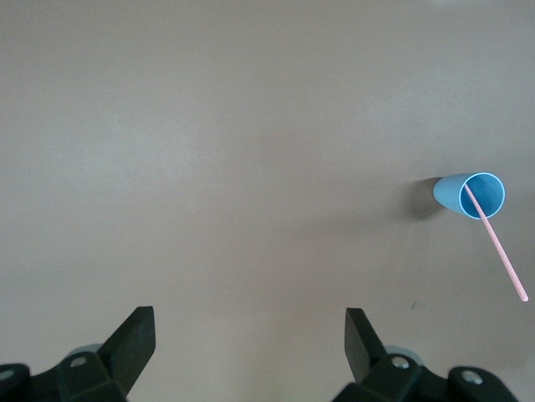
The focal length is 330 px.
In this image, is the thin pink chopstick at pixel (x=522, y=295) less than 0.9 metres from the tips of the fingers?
Yep.
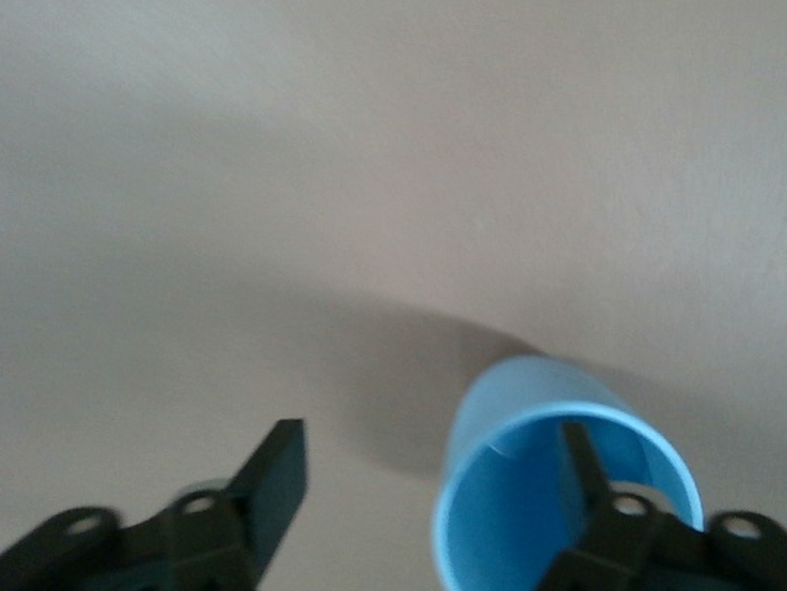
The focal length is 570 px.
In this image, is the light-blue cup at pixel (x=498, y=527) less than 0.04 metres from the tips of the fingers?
Nope.
